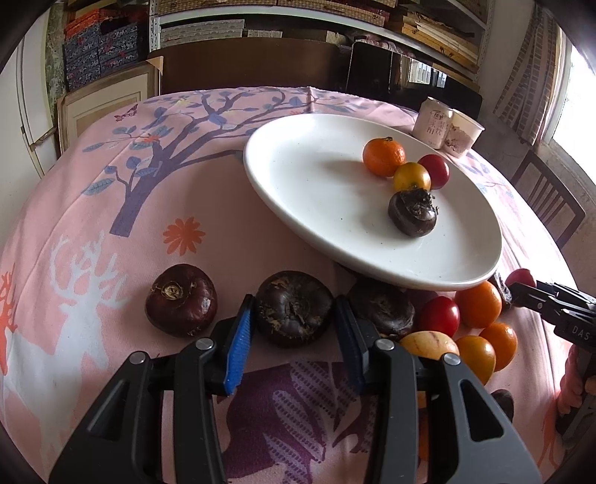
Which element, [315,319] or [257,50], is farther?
[257,50]

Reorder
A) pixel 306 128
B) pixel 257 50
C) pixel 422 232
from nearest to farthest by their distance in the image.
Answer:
pixel 422 232 → pixel 306 128 → pixel 257 50

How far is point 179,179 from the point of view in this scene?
0.190 m

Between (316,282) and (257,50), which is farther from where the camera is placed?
(257,50)

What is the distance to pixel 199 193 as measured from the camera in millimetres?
181

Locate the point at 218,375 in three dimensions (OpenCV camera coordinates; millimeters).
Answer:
(-25, 44, 65)

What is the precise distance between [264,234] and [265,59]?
1.031 meters

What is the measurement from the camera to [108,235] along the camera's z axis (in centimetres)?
14.1

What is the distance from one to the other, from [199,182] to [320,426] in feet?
0.667

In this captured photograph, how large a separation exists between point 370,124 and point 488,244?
21.3 centimetres

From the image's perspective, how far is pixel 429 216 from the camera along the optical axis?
0.153 meters

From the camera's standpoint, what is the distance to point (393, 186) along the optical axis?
0.199 meters

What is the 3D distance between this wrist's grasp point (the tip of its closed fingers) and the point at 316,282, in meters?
0.023

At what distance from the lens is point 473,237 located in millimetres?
172

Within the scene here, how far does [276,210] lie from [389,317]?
3.32 inches

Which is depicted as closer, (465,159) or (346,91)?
(465,159)

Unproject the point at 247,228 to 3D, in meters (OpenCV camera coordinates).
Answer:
(-0.034, -0.012, 0.162)

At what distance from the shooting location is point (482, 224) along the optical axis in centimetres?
17.3

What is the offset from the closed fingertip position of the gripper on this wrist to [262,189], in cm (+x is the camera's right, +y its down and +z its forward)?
(-1.9, -6.8, 0.2)

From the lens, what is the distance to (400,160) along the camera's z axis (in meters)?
0.196

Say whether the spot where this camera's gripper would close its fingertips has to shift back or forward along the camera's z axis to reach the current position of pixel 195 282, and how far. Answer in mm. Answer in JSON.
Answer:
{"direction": "back", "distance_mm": 18}

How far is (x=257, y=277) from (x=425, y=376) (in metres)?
0.107

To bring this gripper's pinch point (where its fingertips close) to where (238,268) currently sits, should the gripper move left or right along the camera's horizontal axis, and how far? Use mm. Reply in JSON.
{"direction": "left", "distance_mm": 35}

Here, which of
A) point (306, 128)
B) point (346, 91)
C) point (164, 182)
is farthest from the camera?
point (346, 91)

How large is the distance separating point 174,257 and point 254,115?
276 mm

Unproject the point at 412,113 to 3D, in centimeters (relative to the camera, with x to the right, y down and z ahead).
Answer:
(31.1, -35.1, 47.8)

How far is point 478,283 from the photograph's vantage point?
0.357ft
